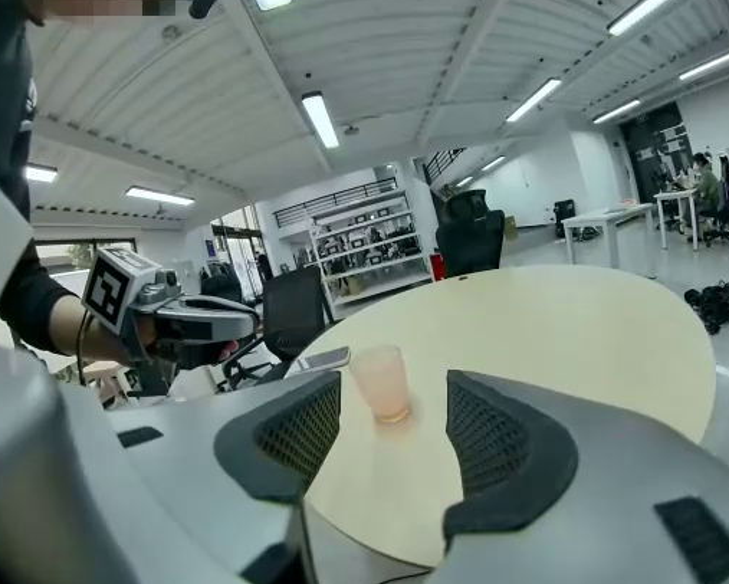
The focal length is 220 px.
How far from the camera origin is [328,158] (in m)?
3.726

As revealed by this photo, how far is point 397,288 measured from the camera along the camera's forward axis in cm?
407.7

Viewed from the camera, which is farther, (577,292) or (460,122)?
(460,122)

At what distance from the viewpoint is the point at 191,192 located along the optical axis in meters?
2.992

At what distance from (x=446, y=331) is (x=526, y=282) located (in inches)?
14.66

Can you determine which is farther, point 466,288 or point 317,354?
point 466,288

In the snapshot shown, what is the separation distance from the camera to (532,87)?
189.2 centimetres

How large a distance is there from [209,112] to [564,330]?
125.18 inches

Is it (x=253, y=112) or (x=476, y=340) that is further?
(x=253, y=112)

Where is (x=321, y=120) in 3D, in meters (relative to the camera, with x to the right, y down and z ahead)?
(-0.538, -1.902, 1.988)

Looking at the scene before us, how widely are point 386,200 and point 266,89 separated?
2694 millimetres

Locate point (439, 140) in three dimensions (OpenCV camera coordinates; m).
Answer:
(1.502, -3.122, 3.643)

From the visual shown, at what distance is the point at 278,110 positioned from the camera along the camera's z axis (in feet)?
6.516

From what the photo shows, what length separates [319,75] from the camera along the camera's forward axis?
162.6 centimetres

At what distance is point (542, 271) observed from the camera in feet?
2.141

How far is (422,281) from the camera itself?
156.18 inches

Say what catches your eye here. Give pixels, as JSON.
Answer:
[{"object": "clear pinkish cup", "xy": [383, 383]}]

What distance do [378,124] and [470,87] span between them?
1.549 meters
